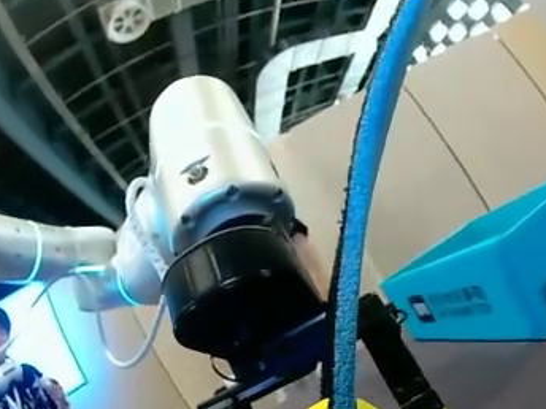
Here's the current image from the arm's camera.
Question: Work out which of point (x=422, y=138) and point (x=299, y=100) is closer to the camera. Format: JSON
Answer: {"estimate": "point (x=422, y=138)"}

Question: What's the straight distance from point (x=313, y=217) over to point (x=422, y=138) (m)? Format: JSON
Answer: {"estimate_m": 0.84}

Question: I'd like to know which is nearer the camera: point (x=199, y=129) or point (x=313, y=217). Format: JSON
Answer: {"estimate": "point (x=199, y=129)"}

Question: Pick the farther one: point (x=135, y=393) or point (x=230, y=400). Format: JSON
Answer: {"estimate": "point (x=135, y=393)"}

